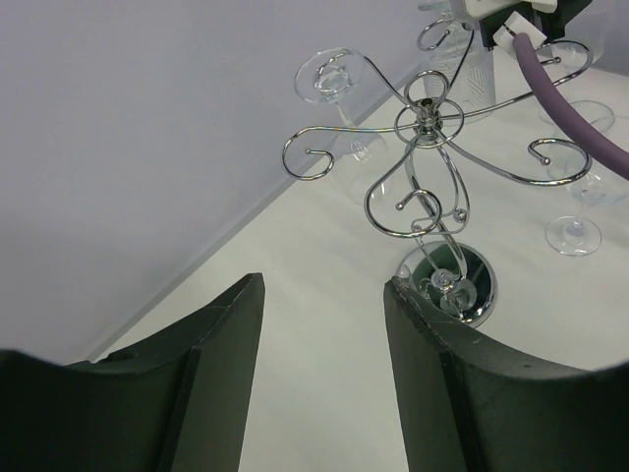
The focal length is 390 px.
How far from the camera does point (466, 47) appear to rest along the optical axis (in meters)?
0.350

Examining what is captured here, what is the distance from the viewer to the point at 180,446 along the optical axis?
0.070 meters

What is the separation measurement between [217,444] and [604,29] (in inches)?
37.76

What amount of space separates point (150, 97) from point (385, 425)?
55.8 centimetres

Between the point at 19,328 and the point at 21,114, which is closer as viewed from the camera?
the point at 21,114

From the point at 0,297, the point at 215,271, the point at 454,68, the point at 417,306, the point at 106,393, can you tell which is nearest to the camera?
the point at 106,393

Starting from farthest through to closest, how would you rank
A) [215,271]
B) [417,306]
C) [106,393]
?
[215,271] → [417,306] → [106,393]

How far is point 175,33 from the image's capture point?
1.744 ft

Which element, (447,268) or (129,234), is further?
(129,234)

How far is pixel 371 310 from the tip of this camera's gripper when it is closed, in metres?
0.453

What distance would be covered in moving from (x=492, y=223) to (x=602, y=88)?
0.355 metres

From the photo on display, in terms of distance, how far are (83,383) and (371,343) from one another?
0.542 meters

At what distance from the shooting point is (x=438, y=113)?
314 millimetres

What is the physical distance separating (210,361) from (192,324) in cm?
1.5

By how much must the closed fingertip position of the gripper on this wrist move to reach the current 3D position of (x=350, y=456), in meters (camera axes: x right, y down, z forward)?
(0.038, 0.261, 0.335)

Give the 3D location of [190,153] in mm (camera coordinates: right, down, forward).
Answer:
(-216, -138, 640)

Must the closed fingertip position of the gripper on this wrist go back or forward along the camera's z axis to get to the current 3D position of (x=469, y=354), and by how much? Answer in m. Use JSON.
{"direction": "back", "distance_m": 0.074}

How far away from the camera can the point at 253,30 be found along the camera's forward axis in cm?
60.1

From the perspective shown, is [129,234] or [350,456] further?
[129,234]

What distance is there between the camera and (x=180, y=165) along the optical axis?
0.639 meters

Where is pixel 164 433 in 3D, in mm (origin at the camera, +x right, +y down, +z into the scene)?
(-25, 32, 62)

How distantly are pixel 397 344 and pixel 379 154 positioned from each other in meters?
0.668

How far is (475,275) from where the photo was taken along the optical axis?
1.816 feet

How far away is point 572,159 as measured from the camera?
0.624 meters

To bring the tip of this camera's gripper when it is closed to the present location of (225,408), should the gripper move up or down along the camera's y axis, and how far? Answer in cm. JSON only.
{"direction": "down", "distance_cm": 2.4}

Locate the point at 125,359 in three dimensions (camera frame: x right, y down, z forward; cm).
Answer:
(-3.6, 2.3, 7.0)

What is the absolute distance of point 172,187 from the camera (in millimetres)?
651
